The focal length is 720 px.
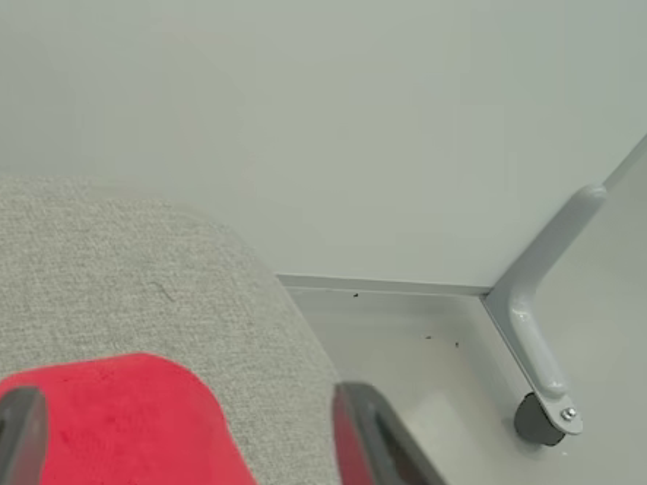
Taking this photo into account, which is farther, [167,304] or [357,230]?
[357,230]

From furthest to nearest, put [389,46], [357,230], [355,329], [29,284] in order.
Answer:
[355,329], [357,230], [389,46], [29,284]

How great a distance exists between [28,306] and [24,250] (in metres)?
0.04

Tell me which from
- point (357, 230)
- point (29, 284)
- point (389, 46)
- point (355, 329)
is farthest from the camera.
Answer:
point (355, 329)

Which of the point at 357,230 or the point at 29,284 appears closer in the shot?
the point at 29,284

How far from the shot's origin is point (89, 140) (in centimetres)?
61.2

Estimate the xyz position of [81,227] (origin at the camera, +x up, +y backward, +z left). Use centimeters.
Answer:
(0.8, -31.8, 10.8)

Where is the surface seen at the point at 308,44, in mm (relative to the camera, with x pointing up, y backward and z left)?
(161, -635, 15)

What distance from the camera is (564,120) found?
80.5 centimetres

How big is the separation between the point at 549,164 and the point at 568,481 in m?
0.38

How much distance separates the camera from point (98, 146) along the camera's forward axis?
62.0cm

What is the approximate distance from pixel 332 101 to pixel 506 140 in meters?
0.21

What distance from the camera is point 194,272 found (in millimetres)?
326

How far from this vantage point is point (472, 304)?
1089mm

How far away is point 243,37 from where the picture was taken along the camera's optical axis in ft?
1.99

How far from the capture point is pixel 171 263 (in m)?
0.32

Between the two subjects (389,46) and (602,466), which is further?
(602,466)

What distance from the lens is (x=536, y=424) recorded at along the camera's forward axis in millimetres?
919

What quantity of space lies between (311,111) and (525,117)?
0.23m

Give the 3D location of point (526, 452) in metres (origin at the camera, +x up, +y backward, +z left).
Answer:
(-0.257, -0.923, -0.245)

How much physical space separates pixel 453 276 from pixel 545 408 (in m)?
0.19

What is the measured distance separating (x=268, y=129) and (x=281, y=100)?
0.03m

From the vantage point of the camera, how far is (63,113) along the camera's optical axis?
1.918ft
